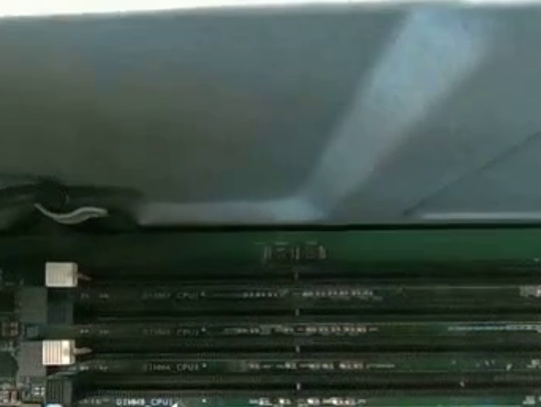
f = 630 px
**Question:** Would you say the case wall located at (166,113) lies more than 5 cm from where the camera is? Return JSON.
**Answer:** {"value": true}

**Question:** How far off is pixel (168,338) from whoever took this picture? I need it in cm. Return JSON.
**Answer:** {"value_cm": 17.3}

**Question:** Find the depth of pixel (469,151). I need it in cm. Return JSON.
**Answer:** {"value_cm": 11.2}

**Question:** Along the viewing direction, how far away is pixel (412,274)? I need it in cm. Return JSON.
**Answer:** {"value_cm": 18.2}

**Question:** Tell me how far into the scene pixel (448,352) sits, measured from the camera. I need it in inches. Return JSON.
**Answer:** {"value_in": 7.0}

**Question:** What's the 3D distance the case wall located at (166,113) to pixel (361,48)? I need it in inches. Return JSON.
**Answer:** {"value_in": 1.4}

